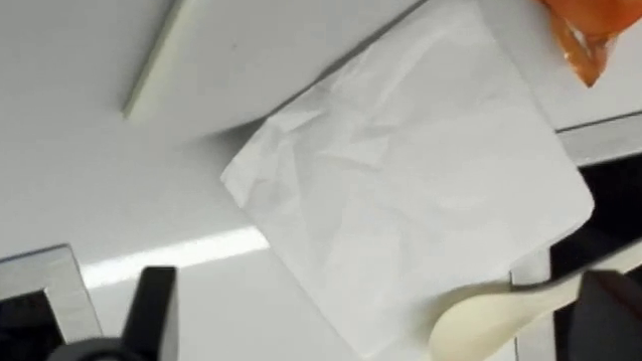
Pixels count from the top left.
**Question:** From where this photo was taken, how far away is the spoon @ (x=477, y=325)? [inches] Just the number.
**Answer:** 13.2

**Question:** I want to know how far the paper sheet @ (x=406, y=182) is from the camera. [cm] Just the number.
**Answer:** 30.7

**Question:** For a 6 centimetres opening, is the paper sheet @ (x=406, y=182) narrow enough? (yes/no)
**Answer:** no

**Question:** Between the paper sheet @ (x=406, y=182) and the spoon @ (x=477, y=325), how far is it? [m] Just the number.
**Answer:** 0.079

